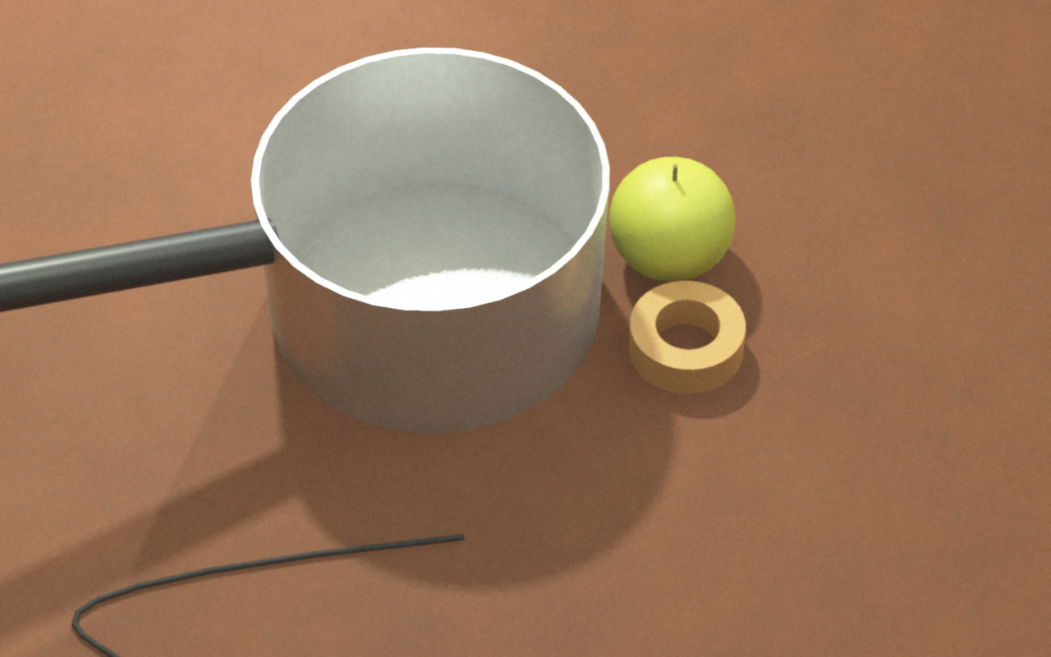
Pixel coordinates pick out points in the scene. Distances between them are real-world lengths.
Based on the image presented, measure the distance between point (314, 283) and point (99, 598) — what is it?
6.89 inches

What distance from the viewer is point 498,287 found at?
55.27 inches

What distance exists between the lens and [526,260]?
55.73 inches

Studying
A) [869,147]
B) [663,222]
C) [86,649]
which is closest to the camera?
[86,649]

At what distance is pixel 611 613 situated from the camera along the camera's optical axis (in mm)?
1283

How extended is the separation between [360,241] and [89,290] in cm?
18.9

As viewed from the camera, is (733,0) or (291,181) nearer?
(291,181)

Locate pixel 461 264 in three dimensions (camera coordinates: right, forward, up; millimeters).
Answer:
(-32, 1414, 33)

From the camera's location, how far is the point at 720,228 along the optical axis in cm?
137.9

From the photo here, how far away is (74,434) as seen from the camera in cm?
134.9

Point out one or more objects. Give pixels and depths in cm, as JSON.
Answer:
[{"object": "pot", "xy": [406, 227], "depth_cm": 143.0}]

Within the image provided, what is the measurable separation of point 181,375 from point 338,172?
0.135 metres

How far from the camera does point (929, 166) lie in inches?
57.62

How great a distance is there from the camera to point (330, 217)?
1434mm

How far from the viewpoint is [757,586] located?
1.293 m

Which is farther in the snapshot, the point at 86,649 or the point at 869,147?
the point at 869,147

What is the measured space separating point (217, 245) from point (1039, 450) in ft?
1.327

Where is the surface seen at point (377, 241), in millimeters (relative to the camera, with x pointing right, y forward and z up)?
(-75, 1423, 44)
